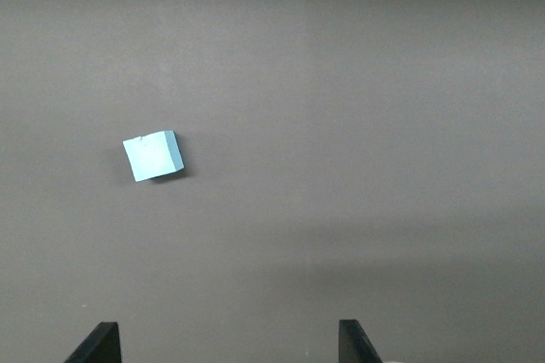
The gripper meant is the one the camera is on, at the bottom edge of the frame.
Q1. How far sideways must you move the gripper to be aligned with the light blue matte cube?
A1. 13.2 centimeters to the left

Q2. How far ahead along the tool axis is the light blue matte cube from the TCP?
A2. 36.9 centimeters

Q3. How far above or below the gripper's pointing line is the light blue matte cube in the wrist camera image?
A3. 9.8 centimeters up

